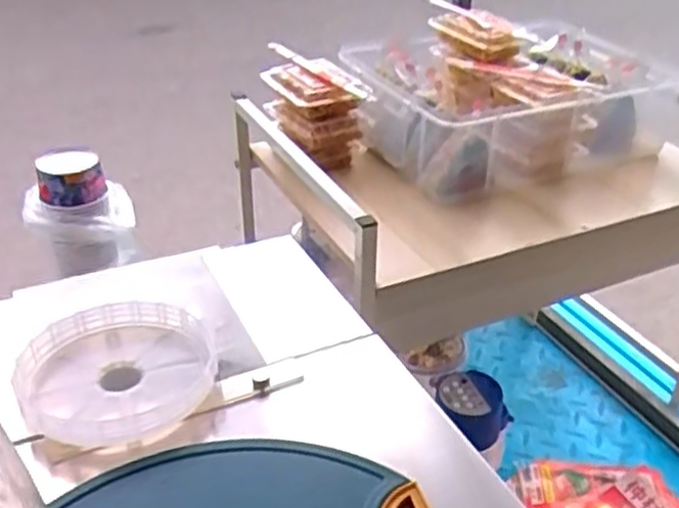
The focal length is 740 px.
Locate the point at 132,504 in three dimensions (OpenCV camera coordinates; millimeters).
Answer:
(-115, 139, 416)

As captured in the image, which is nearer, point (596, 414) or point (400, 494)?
point (400, 494)

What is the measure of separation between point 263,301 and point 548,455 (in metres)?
0.497

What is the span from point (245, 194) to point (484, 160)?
0.326 meters

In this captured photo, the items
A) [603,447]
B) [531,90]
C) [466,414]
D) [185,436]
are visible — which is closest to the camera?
[185,436]

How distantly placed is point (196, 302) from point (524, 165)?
1.318 feet

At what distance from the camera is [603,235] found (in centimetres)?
75.3

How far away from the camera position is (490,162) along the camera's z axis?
776 millimetres

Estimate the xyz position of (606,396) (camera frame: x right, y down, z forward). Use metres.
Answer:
(0.384, 0.204, 1.049)

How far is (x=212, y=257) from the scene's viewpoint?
0.656 meters

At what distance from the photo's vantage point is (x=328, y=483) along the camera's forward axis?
424 mm

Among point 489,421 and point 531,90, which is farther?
point 531,90

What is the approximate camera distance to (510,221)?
30.83 inches

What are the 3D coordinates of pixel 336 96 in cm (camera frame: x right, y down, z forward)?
(-0.3, -16.9, 80.2)

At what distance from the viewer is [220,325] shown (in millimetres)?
632

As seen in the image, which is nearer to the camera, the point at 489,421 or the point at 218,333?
the point at 218,333

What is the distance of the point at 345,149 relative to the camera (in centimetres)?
83.4

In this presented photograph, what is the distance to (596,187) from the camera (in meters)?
0.840

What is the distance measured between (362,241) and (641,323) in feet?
5.278

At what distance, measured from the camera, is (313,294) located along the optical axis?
70.0 cm

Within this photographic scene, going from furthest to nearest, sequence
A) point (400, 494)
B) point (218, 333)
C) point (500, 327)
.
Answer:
point (500, 327) > point (218, 333) > point (400, 494)

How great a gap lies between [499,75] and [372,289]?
1.096ft

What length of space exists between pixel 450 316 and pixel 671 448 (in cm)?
46.8
